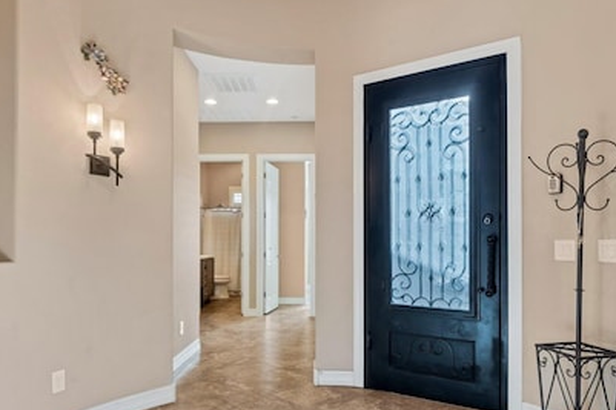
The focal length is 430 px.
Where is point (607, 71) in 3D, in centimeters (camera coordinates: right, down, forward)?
(162, -72, 234)

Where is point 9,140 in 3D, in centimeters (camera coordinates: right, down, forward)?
(-157, -33, 231)

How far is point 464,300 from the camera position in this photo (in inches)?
113

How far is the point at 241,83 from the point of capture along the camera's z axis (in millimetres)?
4930

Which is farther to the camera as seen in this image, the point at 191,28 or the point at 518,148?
the point at 191,28

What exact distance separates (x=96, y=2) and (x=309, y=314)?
4.90 m

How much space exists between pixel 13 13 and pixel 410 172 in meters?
2.57

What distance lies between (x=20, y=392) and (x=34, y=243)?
804 mm

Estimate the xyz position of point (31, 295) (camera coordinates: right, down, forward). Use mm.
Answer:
(-1518, 505, 2333)

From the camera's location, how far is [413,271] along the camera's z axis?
10.1 ft

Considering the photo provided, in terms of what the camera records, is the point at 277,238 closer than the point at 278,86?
No

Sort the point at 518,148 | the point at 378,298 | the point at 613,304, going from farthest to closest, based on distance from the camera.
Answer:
the point at 378,298 > the point at 518,148 > the point at 613,304

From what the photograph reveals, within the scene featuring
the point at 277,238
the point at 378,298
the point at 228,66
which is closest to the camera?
the point at 378,298

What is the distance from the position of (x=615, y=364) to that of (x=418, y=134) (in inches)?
73.1

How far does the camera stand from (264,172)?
6.52 m

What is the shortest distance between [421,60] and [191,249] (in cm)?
275

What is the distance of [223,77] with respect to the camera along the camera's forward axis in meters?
4.75

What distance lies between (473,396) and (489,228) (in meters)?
1.15

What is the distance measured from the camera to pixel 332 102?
344cm

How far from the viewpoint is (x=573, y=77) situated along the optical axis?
98.6 inches

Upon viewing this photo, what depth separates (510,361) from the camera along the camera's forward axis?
265cm

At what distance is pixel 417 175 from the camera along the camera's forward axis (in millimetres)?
3116

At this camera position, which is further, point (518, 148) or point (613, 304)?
point (518, 148)
